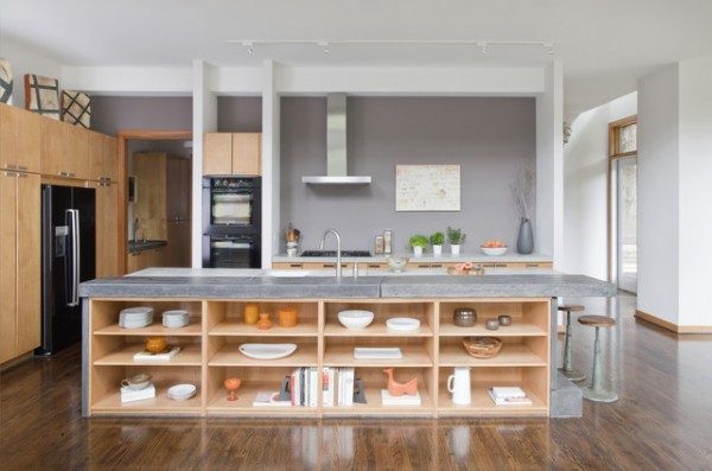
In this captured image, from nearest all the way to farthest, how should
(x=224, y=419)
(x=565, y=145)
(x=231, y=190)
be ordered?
(x=224, y=419) < (x=231, y=190) < (x=565, y=145)

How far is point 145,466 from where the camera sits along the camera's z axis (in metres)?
2.63

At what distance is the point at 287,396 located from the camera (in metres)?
3.28

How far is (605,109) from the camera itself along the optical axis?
28.1 feet

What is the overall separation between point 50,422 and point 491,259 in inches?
164

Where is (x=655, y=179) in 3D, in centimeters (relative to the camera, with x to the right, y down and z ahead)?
(347, -65, 593)

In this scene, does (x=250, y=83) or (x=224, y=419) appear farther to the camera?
(x=250, y=83)

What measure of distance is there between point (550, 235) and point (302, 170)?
9.62 ft

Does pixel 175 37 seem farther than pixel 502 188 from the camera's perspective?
No

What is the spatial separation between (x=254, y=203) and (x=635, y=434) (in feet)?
13.3

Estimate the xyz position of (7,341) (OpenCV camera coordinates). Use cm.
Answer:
(-285, 86, 419)

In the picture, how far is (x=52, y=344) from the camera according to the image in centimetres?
468

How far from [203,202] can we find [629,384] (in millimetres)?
4318

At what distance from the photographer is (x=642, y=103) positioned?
6234 mm

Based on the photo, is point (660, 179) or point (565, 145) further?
point (565, 145)

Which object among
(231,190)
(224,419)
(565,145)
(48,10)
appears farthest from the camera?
(565,145)

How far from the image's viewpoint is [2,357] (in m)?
4.12

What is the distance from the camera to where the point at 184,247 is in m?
8.38

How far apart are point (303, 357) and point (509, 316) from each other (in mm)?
1413

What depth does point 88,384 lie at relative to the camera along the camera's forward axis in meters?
3.22

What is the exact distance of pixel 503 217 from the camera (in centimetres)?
616

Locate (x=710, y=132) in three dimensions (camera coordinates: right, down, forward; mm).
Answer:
(3793, -1105, 5484)

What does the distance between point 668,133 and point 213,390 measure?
5.43m
